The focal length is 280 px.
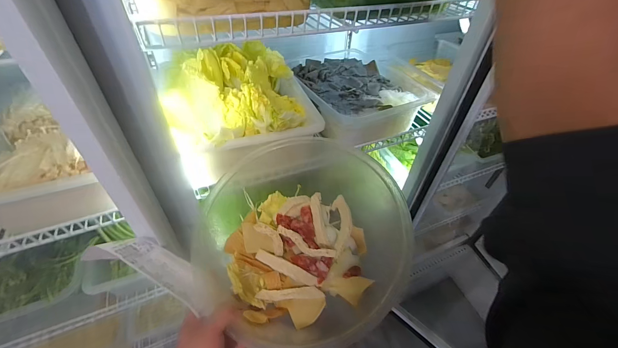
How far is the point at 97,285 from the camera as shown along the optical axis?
59.5cm

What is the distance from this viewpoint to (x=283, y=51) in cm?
82.3

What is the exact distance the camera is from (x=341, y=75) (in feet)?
2.390

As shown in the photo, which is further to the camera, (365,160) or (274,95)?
(274,95)

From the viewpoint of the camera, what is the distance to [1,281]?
504 millimetres

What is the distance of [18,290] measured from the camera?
521 mm

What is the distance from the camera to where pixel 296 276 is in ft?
1.317

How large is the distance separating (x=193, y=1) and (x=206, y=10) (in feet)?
0.052

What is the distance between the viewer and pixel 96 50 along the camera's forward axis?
272mm

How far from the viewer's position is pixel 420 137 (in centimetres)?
68.8

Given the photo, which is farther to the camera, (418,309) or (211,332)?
(418,309)

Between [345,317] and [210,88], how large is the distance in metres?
0.448

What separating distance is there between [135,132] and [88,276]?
1.446ft

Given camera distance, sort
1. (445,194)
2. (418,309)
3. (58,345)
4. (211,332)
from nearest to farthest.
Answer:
(211,332) → (58,345) → (445,194) → (418,309)

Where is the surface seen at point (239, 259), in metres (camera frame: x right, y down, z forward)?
(-0.105, 0.129, 0.415)

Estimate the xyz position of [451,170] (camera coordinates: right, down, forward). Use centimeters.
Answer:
(51.9, -1.1, 100.3)

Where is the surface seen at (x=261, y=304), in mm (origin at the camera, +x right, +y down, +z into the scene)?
(-66, 183, 387)

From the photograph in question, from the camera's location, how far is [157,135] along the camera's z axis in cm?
35.4

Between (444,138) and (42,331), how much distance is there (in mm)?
954

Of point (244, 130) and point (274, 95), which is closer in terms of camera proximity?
point (244, 130)

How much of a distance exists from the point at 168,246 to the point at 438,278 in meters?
1.429

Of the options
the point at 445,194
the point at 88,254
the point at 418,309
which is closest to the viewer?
the point at 88,254

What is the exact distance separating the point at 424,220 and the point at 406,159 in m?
0.692
